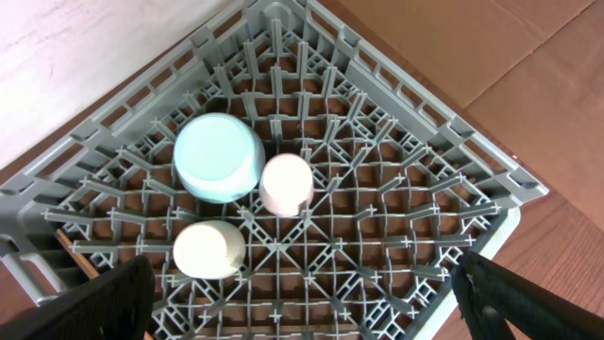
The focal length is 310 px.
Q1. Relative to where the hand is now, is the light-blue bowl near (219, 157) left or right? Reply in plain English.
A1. From what I can see, left.

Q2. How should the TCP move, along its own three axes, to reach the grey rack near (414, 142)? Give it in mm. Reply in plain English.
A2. Go 171 mm right, 83 mm down and 365 mm forward.

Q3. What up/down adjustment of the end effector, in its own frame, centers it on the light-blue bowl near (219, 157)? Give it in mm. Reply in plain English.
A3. It's 69 mm down in the gripper's frame.

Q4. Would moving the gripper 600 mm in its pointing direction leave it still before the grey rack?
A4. No.

